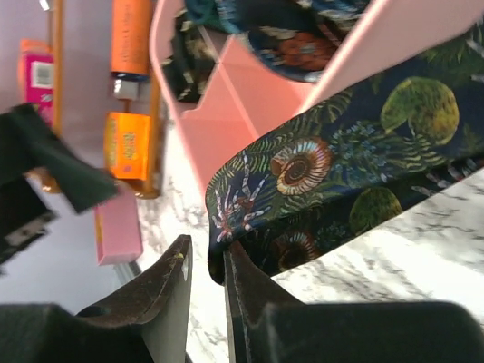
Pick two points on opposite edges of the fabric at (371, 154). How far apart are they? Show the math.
True span: about 5.1 cm
Endpoints: (337, 94), (403, 209)
Span in pixels = sqrt((403 - 337)^2 + (209 - 94)^2) = 133 px
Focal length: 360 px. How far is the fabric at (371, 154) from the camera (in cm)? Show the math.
Distance = focal length * true span / span in pixels = 360 * 5.1 / 133 = 13.8 cm
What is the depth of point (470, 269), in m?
0.186
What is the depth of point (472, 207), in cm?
18.5
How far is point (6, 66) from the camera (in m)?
0.640
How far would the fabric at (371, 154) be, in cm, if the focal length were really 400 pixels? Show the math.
Distance = focal length * true span / span in pixels = 400 * 5.1 / 133 = 15.3 cm
